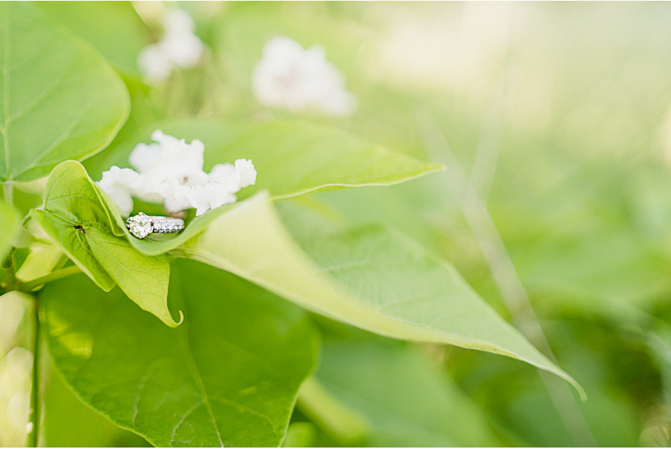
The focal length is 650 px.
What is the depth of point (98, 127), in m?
0.240
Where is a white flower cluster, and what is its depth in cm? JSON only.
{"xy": [175, 177], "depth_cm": 20.9}
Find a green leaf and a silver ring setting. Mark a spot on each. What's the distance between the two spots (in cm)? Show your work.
Green leaf: pixel (360, 281), depth ≈ 22.4 cm
Silver ring setting: pixel (153, 224), depth ≈ 20.3 cm
Offset across the image ≈ 6.8 cm
Depth offset = 22.4 - 20.3 = 2.1 cm
Total distance = √(offset across the image² + depth offset²) = √(6.8² + 2.1²) = 7.1 cm
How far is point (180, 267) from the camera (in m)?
0.266
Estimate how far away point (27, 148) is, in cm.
22.6
